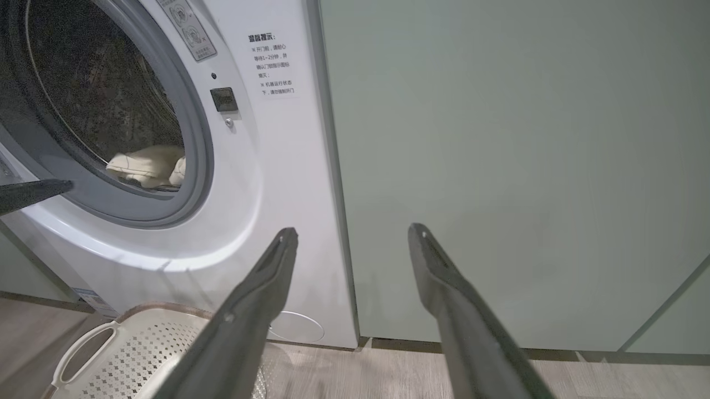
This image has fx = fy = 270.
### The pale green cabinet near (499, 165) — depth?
9.9 in

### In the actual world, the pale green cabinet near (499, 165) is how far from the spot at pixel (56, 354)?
38.1 in

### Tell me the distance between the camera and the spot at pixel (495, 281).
13.7 in

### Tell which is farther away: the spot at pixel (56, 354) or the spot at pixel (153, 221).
the spot at pixel (56, 354)

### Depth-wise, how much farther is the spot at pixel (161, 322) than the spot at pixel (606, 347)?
3.1 in

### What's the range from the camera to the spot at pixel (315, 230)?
13.0 in

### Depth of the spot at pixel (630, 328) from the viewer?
14.9 in

